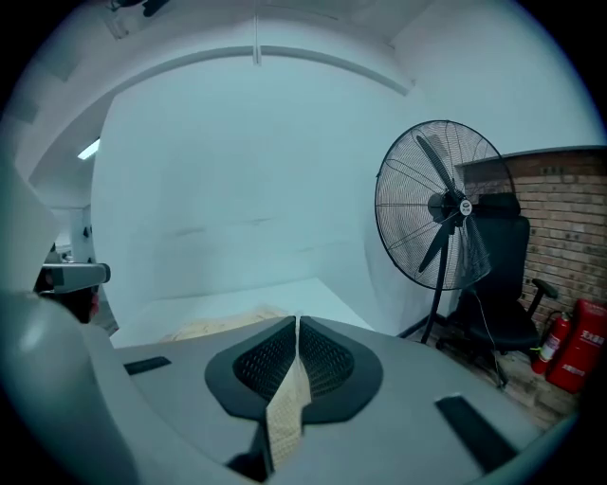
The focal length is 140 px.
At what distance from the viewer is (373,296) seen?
2.467 feet

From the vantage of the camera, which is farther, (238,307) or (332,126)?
(332,126)

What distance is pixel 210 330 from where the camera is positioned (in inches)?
12.29

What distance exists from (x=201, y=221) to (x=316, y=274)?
0.543 m

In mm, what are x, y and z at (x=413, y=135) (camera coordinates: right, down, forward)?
(455, -443, 403)

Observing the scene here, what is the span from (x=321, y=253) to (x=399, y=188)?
44.6cm

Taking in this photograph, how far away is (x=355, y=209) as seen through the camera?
663 millimetres

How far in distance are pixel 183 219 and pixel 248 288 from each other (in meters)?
0.399

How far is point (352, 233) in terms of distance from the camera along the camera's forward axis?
673 mm

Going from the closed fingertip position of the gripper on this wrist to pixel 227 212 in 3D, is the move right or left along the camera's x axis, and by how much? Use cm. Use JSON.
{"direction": "left", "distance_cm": 28.5}

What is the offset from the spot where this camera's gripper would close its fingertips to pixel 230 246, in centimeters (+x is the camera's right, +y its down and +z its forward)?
(-27.4, -4.8, 44.1)

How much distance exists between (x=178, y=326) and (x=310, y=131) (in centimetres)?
91.5

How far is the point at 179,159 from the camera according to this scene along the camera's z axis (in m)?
0.442

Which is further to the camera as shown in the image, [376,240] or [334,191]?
[376,240]

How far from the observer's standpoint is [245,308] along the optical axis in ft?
1.390

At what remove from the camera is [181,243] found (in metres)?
0.493

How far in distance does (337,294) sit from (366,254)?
0.256 meters

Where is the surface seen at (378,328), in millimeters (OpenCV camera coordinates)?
(521, 551, 803)

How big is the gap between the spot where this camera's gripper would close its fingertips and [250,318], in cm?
33.1

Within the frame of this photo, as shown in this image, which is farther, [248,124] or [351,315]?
[248,124]

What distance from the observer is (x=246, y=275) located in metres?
0.573

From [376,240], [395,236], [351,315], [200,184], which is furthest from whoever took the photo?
[376,240]

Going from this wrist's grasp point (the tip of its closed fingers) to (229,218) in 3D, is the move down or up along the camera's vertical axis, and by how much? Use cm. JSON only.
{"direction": "up", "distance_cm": 16.2}

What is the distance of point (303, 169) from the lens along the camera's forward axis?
580mm

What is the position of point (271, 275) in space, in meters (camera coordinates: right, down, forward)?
(-0.123, 0.128, 0.599)

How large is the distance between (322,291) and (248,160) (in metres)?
0.594

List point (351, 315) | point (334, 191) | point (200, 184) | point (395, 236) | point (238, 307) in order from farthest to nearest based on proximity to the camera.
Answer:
1. point (334, 191)
2. point (395, 236)
3. point (200, 184)
4. point (238, 307)
5. point (351, 315)
